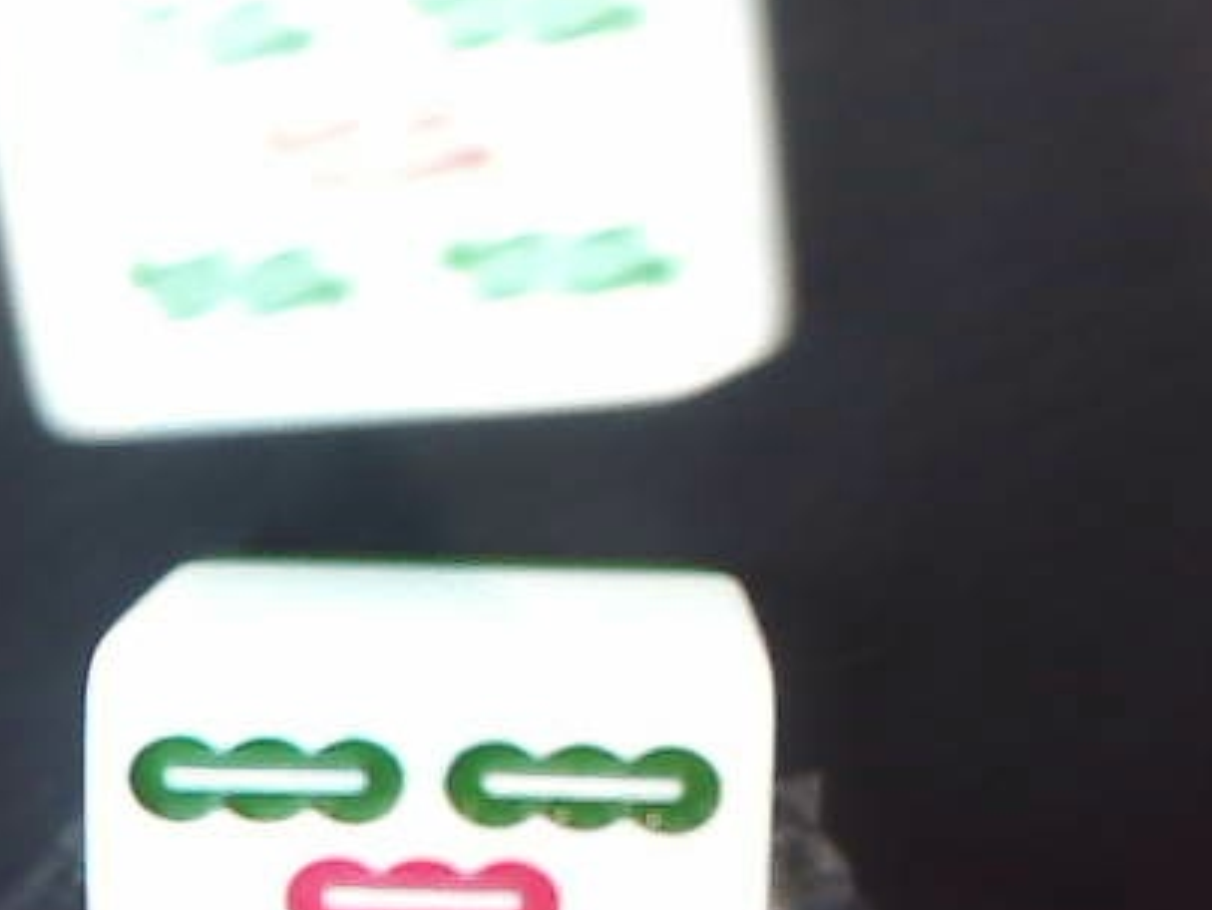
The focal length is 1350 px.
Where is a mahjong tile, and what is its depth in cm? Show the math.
Location: (429, 809)
Edge pixels: (85, 794), (773, 794)
Span in the image = 773 − 85 = 688 px
Actual span ≈ 4.4 cm
Depth = focal length × actual span ÷ span in the image = 1350 × 4.4 ÷ 688 = 8.6 cm
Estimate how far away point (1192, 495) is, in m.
0.101
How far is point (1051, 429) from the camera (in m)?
0.101
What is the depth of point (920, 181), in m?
0.100
